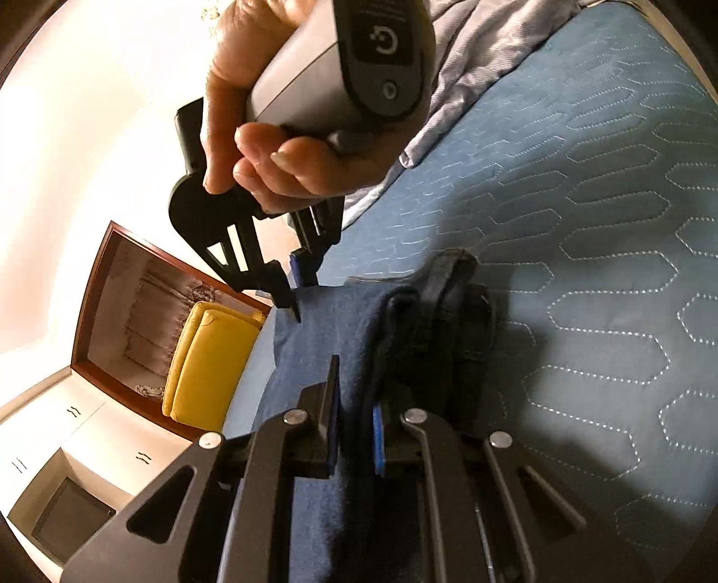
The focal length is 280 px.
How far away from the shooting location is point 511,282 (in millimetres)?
135

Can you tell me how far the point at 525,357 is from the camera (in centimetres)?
10.6

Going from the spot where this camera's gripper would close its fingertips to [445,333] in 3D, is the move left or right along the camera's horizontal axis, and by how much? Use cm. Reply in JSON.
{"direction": "right", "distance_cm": 4.3}

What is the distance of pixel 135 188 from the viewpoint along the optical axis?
1.59 m

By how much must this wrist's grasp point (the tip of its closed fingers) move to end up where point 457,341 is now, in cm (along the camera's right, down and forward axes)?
(5.1, -1.1, 0.3)

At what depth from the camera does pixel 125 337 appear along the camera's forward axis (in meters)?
2.96

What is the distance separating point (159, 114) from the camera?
1.26 m

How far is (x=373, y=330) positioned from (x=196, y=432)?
301.5 cm

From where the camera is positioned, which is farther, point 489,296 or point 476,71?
point 476,71

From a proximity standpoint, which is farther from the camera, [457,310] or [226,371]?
[226,371]

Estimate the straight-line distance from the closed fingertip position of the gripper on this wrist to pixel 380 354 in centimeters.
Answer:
2.8

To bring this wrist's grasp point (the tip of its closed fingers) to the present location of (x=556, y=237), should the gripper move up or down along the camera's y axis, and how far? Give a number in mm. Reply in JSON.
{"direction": "up", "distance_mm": 65}

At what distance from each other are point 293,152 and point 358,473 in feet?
0.39

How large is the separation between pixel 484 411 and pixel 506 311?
5.2 cm

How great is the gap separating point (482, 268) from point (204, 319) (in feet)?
5.36

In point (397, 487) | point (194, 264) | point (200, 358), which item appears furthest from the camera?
point (194, 264)

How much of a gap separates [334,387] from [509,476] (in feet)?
0.22

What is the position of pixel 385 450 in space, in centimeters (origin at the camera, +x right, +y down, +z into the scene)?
(0.8, 4.4, 6.9)

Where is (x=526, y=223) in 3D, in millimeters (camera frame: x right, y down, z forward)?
(101, -43, 140)

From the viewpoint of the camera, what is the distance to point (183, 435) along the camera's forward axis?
2.05 meters

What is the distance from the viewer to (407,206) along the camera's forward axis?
1.077 feet

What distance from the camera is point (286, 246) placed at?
7.276 feet

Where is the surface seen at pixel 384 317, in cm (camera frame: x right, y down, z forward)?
(1.1, 0.9, 11.1)

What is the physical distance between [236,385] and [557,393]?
72.07 inches

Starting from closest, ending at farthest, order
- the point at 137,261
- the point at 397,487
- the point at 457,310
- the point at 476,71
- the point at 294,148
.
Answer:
1. the point at 294,148
2. the point at 397,487
3. the point at 457,310
4. the point at 476,71
5. the point at 137,261

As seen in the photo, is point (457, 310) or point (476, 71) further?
point (476, 71)

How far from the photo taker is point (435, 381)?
12.5cm
